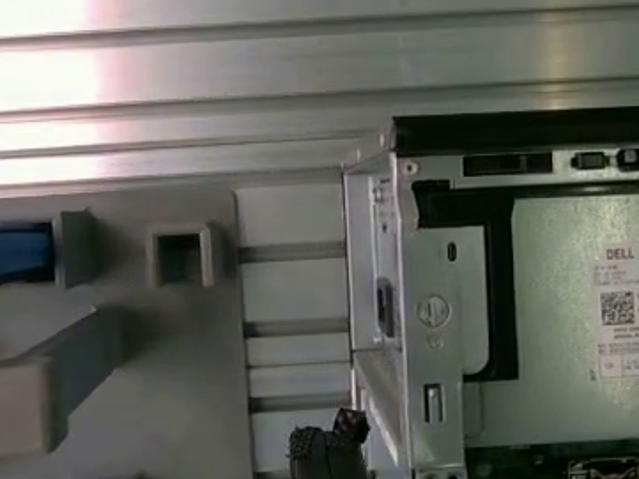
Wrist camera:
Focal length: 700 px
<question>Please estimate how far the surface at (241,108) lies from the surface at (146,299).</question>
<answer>11.2 cm</answer>
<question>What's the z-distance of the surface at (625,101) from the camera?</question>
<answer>37.8 cm</answer>
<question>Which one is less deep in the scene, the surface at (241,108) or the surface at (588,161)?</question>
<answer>the surface at (588,161)</answer>
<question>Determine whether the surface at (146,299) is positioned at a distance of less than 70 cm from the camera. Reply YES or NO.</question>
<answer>YES</answer>
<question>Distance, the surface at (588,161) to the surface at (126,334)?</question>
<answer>24.7 cm</answer>
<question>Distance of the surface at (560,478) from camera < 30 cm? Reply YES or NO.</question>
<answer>NO</answer>
